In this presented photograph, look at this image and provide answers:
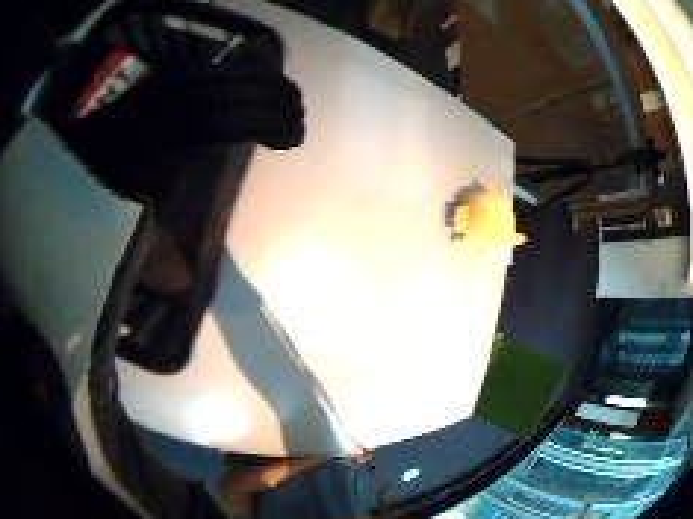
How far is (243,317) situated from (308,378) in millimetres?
127

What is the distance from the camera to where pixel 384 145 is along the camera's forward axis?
32.4cm

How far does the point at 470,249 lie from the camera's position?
40.5 centimetres

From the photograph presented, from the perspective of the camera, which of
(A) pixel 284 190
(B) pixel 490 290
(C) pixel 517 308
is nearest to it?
(A) pixel 284 190

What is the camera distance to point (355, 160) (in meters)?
0.311

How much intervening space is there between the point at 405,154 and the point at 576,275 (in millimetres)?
3455

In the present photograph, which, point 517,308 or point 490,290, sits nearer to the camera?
point 490,290

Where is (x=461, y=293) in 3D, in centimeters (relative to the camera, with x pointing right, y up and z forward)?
(22.5, -7.4, 40.8)

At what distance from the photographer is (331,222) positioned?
1.015 feet

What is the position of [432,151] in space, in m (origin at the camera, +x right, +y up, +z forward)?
(0.154, 0.196, 0.355)

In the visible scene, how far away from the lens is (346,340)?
335 mm

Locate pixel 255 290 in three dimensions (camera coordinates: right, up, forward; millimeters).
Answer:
(-118, -42, 284)

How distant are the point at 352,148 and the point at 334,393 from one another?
1.260ft

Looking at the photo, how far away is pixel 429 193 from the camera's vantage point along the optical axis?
35.9 centimetres

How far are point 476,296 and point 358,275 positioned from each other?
278mm

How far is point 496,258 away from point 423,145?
30.5 cm

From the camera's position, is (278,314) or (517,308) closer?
(278,314)

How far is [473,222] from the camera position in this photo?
1.162 ft

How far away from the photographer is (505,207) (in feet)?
1.101

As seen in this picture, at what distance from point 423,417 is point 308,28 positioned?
790 millimetres

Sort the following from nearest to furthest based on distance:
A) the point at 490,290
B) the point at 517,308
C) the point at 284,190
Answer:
the point at 284,190 < the point at 490,290 < the point at 517,308

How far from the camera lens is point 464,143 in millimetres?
380

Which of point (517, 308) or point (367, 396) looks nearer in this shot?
point (367, 396)
